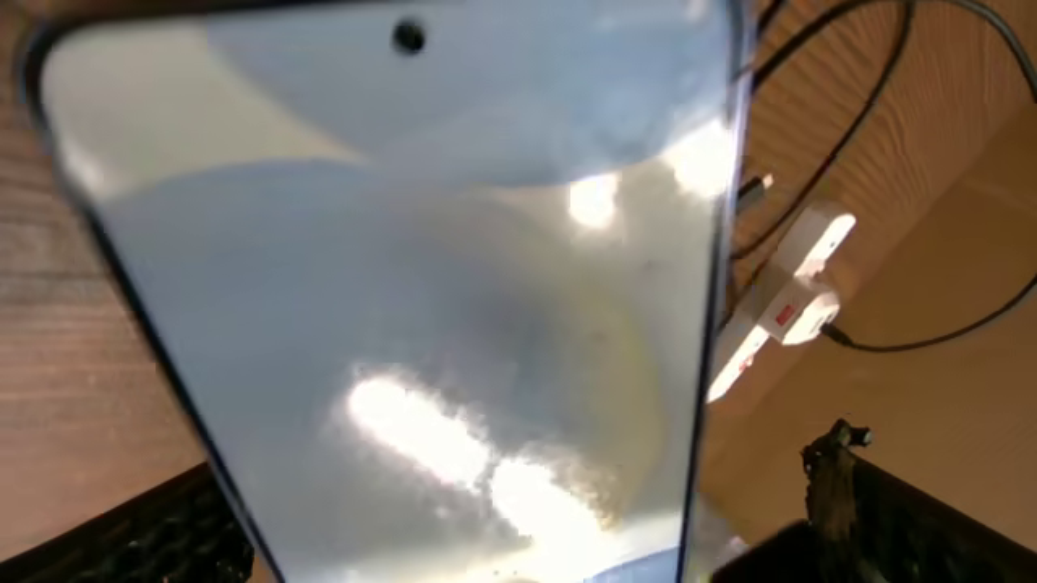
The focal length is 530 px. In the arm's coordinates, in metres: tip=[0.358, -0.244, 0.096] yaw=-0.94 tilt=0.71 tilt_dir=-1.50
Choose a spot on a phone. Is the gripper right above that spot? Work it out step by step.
Phone: at (401, 187)
Going straight down, the gripper lands at: (514, 478)
Gap right in the picture ≈ -0.006 m
Gap up in the picture ≈ 0.059 m
Picture right, in the arm's axes = (cos(yaw), sin(yaw)) = (cos(-0.94), sin(-0.94)) = (0.590, -0.808)
Picture up, in the arm's axes = (-sin(yaw), cos(yaw)) = (0.808, 0.590)
Move = gap right * picture right + gap up * picture up = -0.006 * (0.590, -0.808) + 0.059 * (0.808, 0.590) = (0.044, 0.040) m
Target = tip + move = (0.358, -0.244) + (0.044, 0.040) = (0.402, -0.204) m
Length of the move = sqrt(0.044^2 + 0.040^2) = 0.059 m
Lined up (within 0.02 m)? 0.059 >= 0.02, so no
